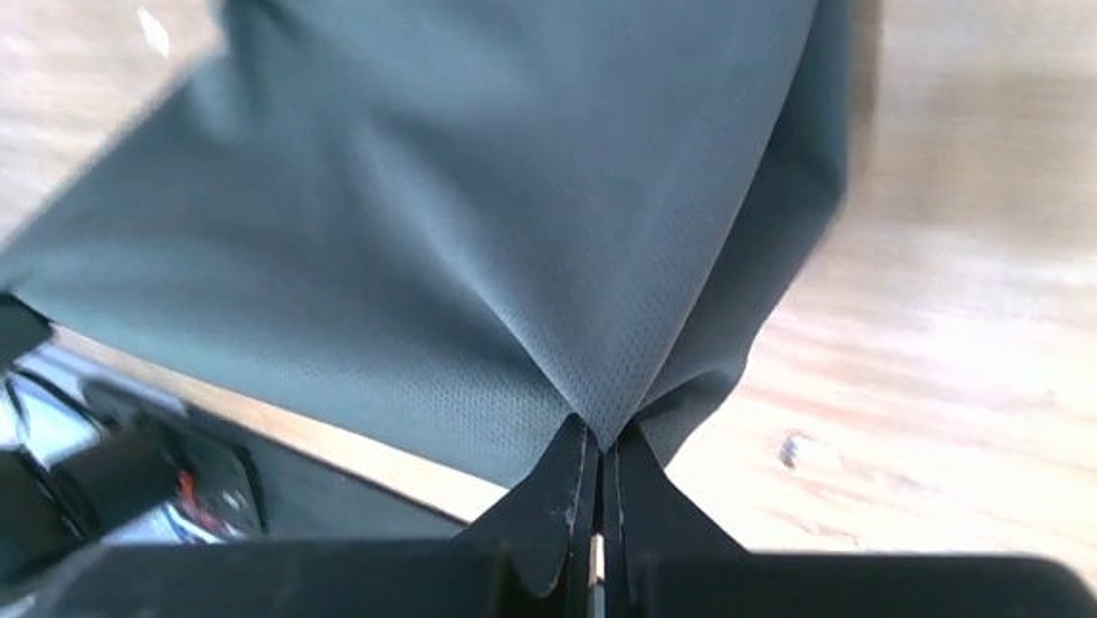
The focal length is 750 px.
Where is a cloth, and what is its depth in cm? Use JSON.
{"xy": [495, 177], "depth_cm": 20.1}
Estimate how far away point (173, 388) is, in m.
0.491
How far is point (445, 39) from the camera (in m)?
0.240
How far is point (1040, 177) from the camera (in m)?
0.181
